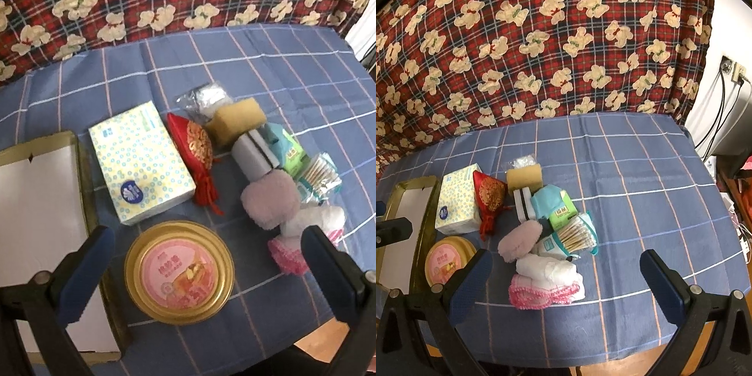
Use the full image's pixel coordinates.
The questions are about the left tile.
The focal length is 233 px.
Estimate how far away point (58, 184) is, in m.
0.272
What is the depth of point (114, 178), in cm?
24.4
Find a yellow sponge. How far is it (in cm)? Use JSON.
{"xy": [237, 120], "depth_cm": 29.2}
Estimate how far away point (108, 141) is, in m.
0.259
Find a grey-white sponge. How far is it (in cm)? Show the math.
Location: (254, 155)
Opposite edges: (240, 136), (265, 174)
Span in pixels = √((265 - 240)² + (174 - 136)²) = 45 px
Real span ≈ 5.6 cm
Depth = focal length × real span / span in pixels = 233 × 5.6 / 45 = 29.0 cm
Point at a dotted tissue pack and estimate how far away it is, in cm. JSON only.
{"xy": [139, 165], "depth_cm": 25.2}
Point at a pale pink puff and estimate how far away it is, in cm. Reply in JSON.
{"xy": [270, 201], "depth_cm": 25.5}
